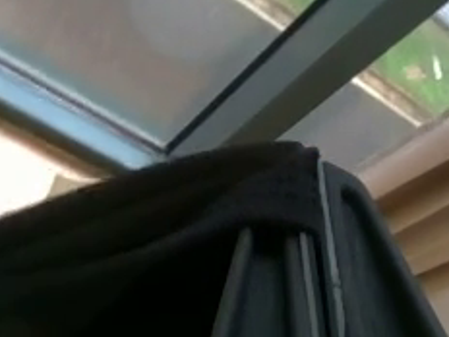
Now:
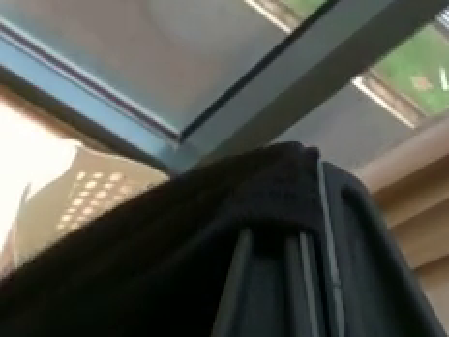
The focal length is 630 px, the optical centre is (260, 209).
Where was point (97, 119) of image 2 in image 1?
[80, 137]
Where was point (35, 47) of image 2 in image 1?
[14, 64]
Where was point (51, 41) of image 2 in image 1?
[30, 57]
